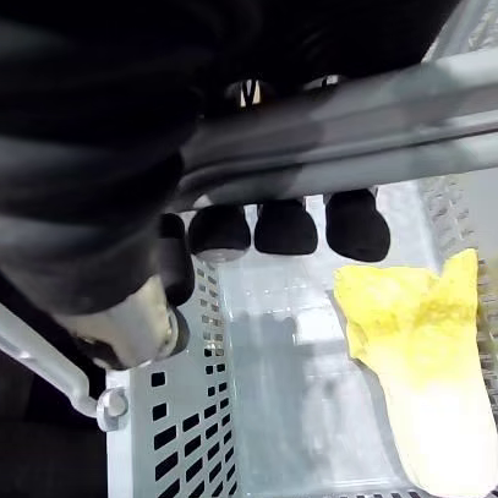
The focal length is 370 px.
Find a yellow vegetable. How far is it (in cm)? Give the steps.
Pixel: (410, 317)
Opposite edges: (405, 268), (430, 492)
Size in the image = sqrt((430 - 405)**2 + (492 - 268)**2) = 225 px
Actual size ~ 16.1 cm
Depth = focal length * actual size / size in the image = 370 * 16.1 / 225 = 26.5 cm
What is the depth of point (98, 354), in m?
0.088
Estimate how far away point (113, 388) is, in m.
0.174
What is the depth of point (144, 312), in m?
0.081
